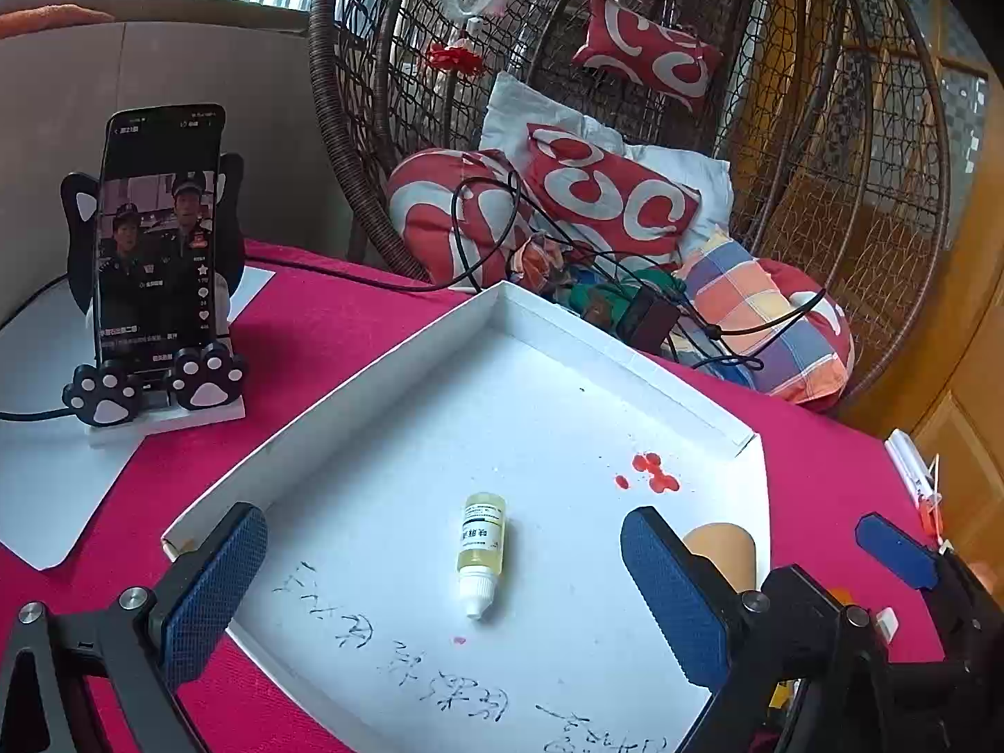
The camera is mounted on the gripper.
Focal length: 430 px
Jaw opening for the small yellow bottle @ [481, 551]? 2.0 centimeters.
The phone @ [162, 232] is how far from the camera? 17.5 centimeters.
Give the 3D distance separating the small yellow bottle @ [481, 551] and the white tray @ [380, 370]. 10.6 centimeters.
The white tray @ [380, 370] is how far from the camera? 22.4 centimeters.
